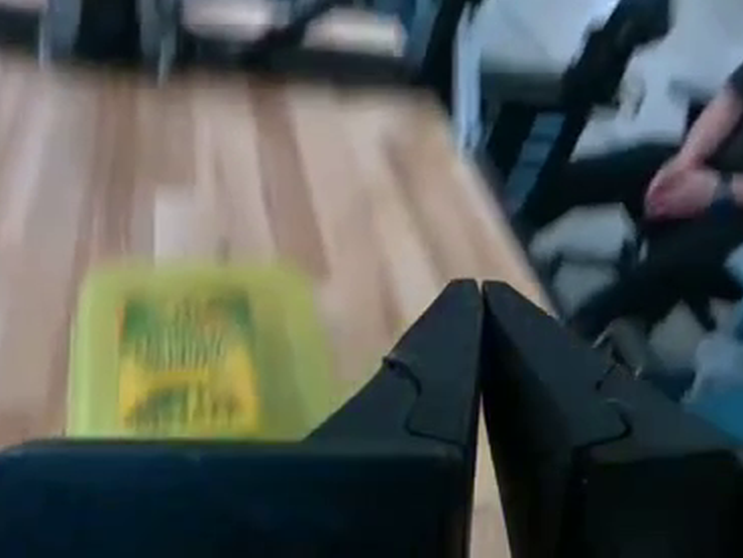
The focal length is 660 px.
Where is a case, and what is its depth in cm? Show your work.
Pixel: (194, 350)
Opposite edges: (70, 346), (333, 349)
Apparent size = sqrt((333 - 70)^2 + (349 - 346)^2) = 263 px
Physical size: about 16.3 cm
Depth = focal length * physical size / apparent size = 660 * 16.3 / 263 = 40.9 cm
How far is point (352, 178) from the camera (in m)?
0.615
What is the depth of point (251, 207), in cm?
54.4
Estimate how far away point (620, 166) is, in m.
1.367
